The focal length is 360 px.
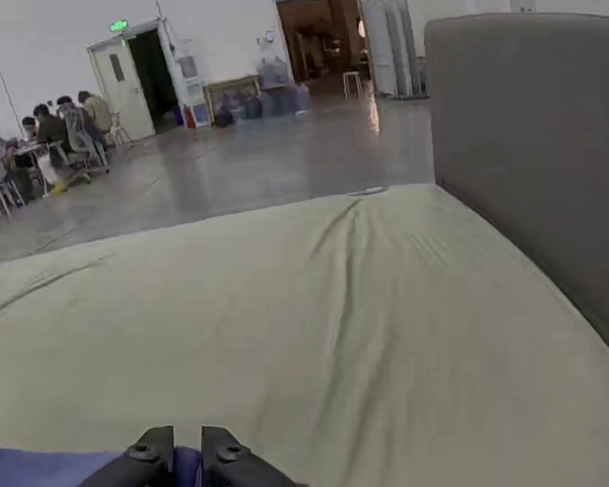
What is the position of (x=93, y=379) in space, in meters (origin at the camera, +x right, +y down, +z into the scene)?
(-0.370, 0.249, 0.532)

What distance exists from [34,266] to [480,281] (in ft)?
4.255

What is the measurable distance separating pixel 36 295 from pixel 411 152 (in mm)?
3334

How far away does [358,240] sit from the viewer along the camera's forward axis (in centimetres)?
88.7

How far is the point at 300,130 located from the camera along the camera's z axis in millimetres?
4786

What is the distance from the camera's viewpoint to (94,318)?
0.690m

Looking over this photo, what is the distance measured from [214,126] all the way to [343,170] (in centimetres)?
373.6

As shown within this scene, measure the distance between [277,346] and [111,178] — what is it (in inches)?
168.78

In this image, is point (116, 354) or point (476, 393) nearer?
point (476, 393)

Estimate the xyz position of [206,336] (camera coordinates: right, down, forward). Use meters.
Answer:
(-0.177, 0.173, 0.629)

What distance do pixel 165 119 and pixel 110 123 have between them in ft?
5.888

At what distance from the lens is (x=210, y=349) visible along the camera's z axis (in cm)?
59.8

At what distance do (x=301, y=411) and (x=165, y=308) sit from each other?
396 mm

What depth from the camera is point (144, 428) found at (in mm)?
448

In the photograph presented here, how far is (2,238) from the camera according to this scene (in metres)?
2.816

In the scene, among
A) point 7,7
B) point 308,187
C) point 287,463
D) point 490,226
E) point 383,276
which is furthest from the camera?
point 7,7

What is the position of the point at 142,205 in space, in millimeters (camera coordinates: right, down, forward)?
(-1410, -361, 2940)

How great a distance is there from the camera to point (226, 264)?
85.3cm

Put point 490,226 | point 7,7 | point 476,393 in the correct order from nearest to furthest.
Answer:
point 476,393
point 490,226
point 7,7

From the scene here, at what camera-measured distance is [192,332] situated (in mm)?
641

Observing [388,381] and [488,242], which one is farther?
[488,242]

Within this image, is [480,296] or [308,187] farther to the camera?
[308,187]

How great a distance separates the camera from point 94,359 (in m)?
0.577
